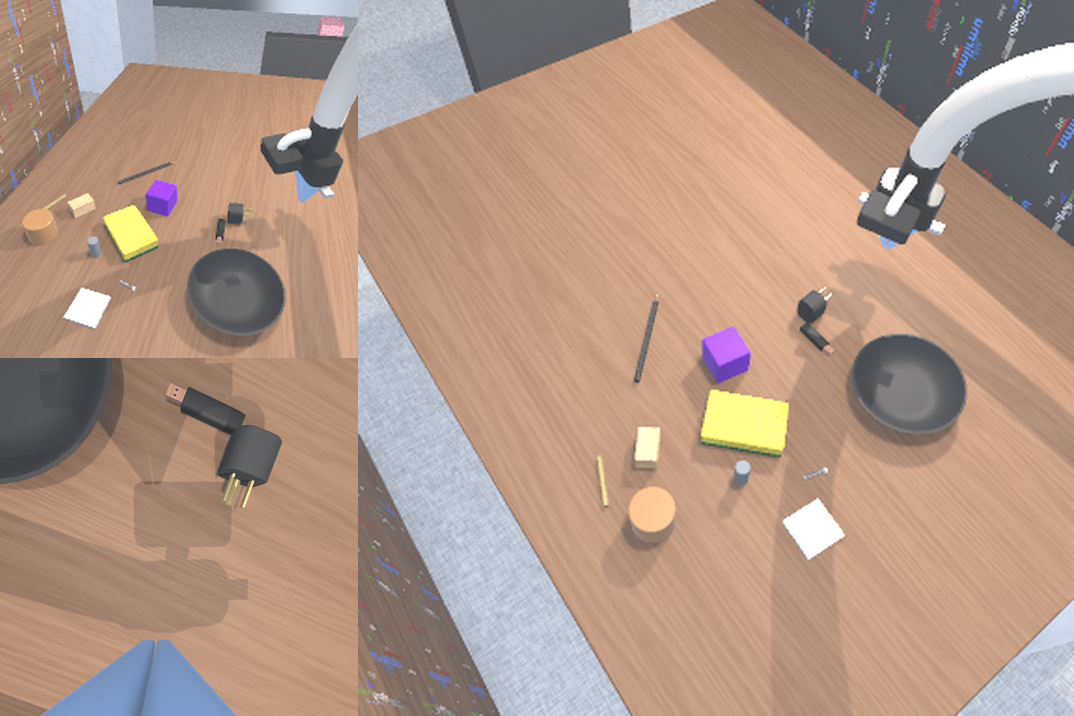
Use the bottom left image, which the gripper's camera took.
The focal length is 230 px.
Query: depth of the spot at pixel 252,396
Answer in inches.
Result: Its depth is about 6.5in.
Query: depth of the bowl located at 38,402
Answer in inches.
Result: Its depth is about 6.1in.
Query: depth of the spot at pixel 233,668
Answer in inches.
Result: Its depth is about 7.3in.
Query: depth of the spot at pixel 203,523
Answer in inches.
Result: Its depth is about 6.8in.
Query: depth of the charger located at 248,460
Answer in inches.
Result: Its depth is about 5.2in.
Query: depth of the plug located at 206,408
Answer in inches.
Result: Its depth is about 6.0in.
